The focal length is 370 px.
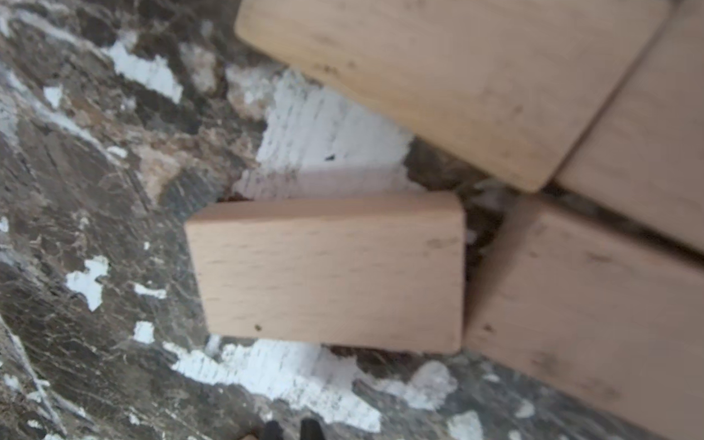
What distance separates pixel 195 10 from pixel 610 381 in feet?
0.362

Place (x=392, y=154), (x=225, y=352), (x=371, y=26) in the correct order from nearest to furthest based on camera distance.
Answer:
(x=371, y=26)
(x=392, y=154)
(x=225, y=352)

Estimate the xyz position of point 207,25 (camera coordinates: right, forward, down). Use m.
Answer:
(-0.033, 0.082, -0.042)

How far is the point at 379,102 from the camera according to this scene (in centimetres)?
6.9

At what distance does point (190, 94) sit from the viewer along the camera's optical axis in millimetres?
88

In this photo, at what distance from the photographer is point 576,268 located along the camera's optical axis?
0.073 m

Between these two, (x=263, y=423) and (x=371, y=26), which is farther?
(x=263, y=423)

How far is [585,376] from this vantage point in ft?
0.261

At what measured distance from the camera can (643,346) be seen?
2.98 inches

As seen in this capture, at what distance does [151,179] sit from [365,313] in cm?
6.7

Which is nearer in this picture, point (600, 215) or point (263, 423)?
point (600, 215)

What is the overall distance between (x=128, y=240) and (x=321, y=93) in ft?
0.234

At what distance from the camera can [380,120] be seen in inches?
3.29

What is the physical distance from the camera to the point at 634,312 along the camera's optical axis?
7.4 cm

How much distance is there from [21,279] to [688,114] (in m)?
0.179

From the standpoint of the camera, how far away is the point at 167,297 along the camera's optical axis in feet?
0.356

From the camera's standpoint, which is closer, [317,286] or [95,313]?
[317,286]

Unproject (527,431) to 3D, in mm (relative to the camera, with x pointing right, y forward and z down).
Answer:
(43, 104, 50)

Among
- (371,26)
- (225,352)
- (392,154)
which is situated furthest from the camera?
(225,352)

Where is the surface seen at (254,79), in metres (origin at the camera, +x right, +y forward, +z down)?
(-0.023, 0.085, -0.030)

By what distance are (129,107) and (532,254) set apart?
97 mm

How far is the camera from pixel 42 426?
143 millimetres

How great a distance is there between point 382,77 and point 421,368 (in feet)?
0.230
